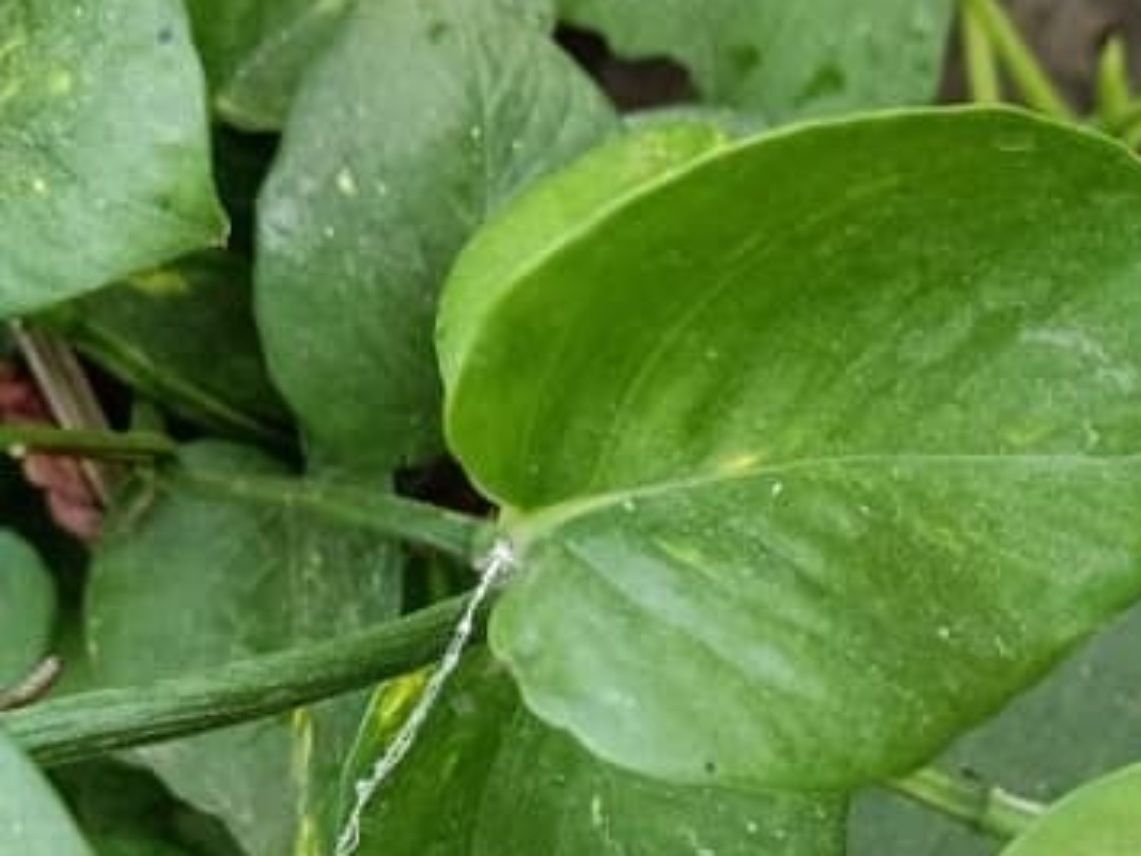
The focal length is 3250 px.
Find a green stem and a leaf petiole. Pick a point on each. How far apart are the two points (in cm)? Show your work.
Green stem: at (245, 482), depth ≈ 37.3 cm
Leaf petiole: at (232, 690), depth ≈ 28.6 cm
Offset across the image ≈ 2.6 cm
Depth offset = 37.3 − 28.6 = 8.7 cm
Distance = √(offset across the image² + depth offset²) = √(2.6² + 8.7²) = 9.1 cm
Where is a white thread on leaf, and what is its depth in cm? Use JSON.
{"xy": [370, 796], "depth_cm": 31.4}
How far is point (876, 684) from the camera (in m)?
0.288
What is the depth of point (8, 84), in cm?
32.8
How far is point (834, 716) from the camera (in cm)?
28.8
